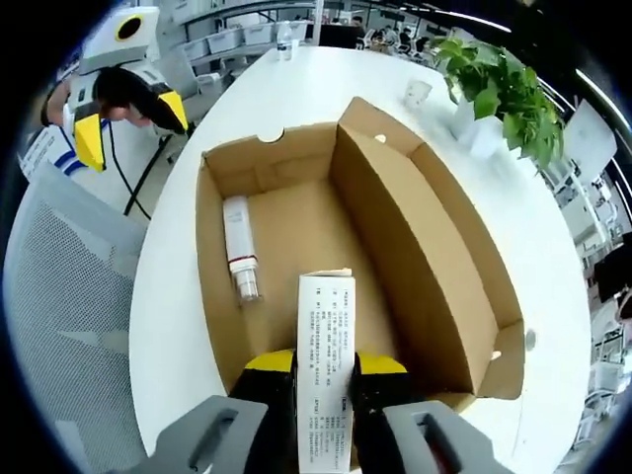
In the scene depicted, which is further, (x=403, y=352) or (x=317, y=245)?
(x=317, y=245)

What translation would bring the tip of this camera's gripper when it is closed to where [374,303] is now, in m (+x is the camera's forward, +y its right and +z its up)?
(0.082, 0.040, 0.004)

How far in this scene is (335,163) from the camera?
23.9cm

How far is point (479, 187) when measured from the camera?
12.70 inches

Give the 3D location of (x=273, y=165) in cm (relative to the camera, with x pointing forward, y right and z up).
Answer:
(21.9, -6.0, 10.2)

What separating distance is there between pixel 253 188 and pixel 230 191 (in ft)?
0.10

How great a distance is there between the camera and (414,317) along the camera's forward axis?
16.9cm

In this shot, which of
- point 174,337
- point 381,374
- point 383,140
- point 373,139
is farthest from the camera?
point 383,140

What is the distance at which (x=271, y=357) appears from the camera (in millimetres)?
90

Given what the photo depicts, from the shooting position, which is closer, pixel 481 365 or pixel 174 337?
pixel 481 365

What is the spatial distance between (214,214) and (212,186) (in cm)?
3.6

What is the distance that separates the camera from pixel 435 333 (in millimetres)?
142

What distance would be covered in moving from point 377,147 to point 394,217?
0.356ft

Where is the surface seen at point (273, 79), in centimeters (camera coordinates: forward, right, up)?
(45.6, -15.9, 53.1)

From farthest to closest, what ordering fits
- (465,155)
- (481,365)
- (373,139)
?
(465,155) → (373,139) → (481,365)

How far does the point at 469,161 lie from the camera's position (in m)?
0.36

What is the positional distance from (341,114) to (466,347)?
17.53 inches

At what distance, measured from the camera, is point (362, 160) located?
182 mm

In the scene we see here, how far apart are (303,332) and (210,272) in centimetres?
9.2

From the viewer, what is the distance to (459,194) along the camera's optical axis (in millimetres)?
234

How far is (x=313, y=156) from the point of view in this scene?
0.754 feet

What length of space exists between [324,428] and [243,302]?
145 millimetres

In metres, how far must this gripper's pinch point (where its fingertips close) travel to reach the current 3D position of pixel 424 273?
0.08

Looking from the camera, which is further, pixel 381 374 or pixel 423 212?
pixel 423 212

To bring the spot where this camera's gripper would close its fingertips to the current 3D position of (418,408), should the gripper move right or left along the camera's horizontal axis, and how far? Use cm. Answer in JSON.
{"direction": "right", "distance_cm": 2.0}

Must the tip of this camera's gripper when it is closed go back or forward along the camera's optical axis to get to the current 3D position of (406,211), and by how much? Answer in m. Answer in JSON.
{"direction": "forward", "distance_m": 0.030}

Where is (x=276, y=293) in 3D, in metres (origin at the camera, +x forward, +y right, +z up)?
(0.204, -0.049, -0.040)
